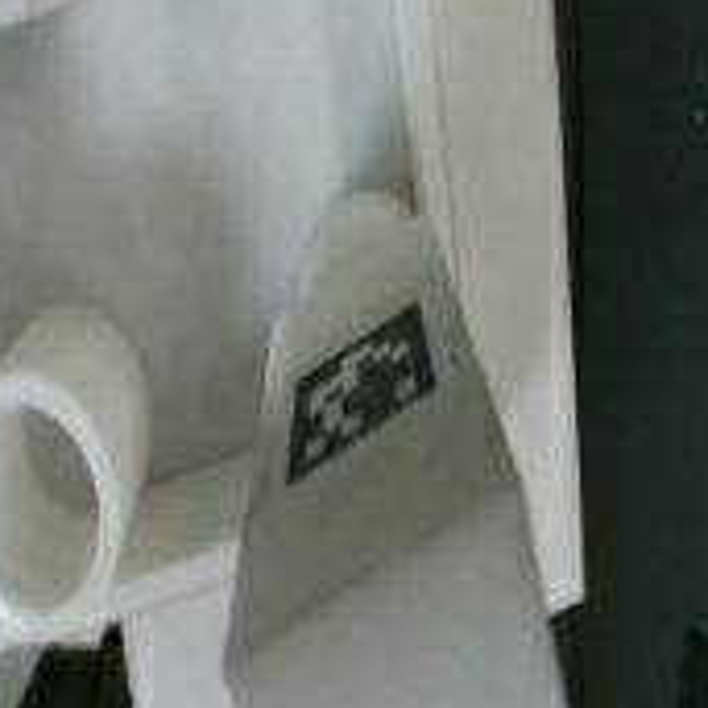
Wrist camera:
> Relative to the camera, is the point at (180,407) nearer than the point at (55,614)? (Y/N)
N
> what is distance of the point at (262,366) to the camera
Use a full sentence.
The point at (262,366) is at a depth of 15.2 cm.
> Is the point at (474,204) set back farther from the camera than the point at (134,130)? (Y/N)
N
